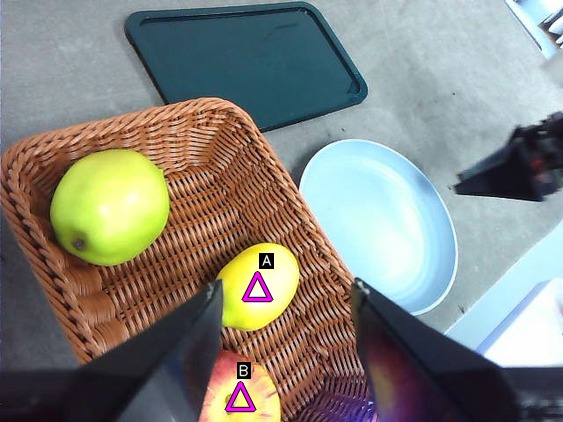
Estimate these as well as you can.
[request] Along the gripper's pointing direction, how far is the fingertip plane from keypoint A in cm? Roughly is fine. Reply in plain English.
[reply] The forward distance from the fingertips along the approach axis to keypoint A is 13 cm.
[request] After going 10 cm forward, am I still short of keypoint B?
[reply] no
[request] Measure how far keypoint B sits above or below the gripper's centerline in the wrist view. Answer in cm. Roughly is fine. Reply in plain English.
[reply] To bring the jaws onto keypoint B vertically in the wrist view, the gripper should travel 11 cm down.
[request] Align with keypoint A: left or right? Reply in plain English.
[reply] Relative to the end effector, keypoint A falls on the left.
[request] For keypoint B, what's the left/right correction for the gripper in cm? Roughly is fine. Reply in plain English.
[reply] To be in line with keypoint B, the fingertips should slide 3 cm to the left.
